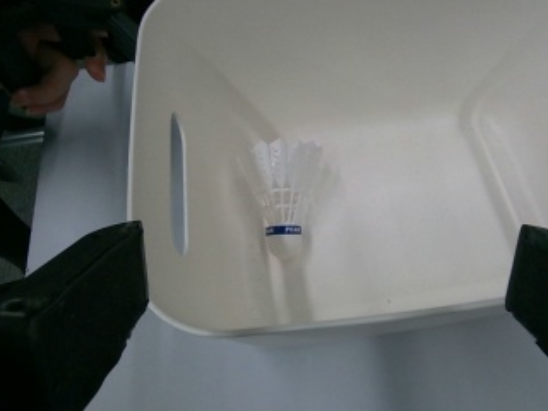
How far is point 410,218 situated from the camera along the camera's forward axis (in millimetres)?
280

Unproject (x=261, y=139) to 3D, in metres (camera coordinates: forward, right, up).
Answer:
(0.307, -0.010, 0.054)

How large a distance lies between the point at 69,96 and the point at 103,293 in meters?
0.360

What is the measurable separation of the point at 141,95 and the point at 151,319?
0.170 m

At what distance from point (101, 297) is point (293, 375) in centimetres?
20.6

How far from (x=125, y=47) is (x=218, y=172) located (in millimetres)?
93

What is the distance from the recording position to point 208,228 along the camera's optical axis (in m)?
0.225

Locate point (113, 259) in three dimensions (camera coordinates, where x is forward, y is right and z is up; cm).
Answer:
(7.6, -3.2, -1.1)

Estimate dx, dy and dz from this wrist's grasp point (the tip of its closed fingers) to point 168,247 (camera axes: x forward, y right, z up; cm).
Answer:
(5.6, -6.0, -1.2)

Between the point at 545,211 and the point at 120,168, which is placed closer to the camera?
the point at 545,211

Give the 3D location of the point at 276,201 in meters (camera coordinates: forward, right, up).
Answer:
(0.281, 0.002, 0.003)

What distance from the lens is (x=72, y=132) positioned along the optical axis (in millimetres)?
351

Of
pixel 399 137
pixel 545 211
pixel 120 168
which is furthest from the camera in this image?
pixel 120 168

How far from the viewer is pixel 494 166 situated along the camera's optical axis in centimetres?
28.8

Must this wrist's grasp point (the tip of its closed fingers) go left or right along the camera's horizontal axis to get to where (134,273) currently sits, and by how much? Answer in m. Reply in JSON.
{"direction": "left", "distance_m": 0.044}

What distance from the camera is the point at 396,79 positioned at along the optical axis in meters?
0.277

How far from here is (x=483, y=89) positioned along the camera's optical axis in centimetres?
28.8

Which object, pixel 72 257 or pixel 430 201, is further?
pixel 430 201

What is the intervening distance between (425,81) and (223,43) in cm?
15.7

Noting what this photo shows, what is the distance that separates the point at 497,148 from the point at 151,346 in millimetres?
305

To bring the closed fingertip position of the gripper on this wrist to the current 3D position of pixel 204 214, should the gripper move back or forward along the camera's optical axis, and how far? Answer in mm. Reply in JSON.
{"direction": "forward", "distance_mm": 113}

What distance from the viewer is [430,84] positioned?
286mm

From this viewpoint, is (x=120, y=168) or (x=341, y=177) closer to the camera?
(x=341, y=177)

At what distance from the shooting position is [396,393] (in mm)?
237

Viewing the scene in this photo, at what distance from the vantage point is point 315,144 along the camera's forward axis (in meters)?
0.308

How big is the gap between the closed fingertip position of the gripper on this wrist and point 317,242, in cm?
17.1

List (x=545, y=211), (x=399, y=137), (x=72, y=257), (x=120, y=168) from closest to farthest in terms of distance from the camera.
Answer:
(x=72, y=257) → (x=545, y=211) → (x=399, y=137) → (x=120, y=168)
